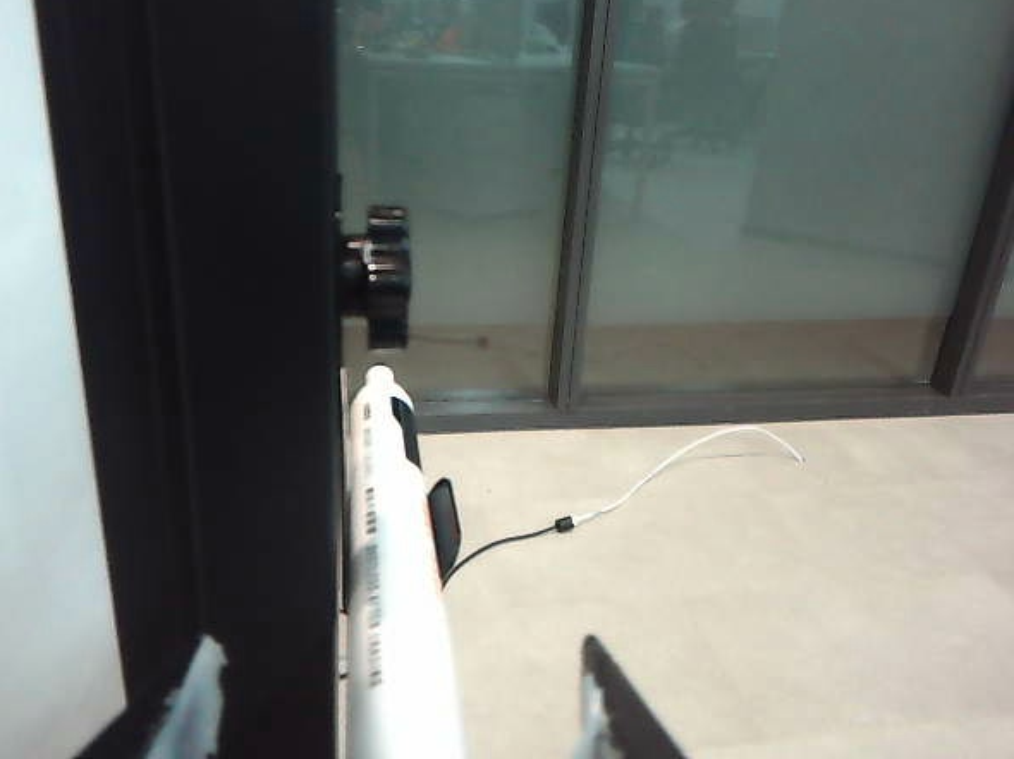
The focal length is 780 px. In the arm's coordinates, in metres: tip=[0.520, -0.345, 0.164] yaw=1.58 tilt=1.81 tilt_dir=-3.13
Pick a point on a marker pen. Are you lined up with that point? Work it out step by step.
Marker pen: at (390, 588)
Going straight down, the gripper lands at: (399, 709)
Gap right in the picture ≈ -0.004 m
Gap up in the picture ≈ 0.022 m
Picture right, in the arm's axes = (cos(yaw), sin(yaw)) = (cos(1.58), sin(1.58)) = (-0.009, 1.000)
Picture up, in the arm's axes = (-sin(yaw), cos(yaw)) = (-1.000, -0.009)
Move = gap right * picture right + gap up * picture up = -0.004 * (-0.009, 1.000) + 0.022 * (-1.000, -0.009) = (-0.022, -0.004) m
Target = tip + move = (0.520, -0.345) + (-0.022, -0.004) = (0.498, -0.349) m
Length of the move = sqrt((-0.022)^2 + (-0.004)^2) = 0.022 m
Lined up (within 0.02 m)? 0.022 >= 0.02, so no
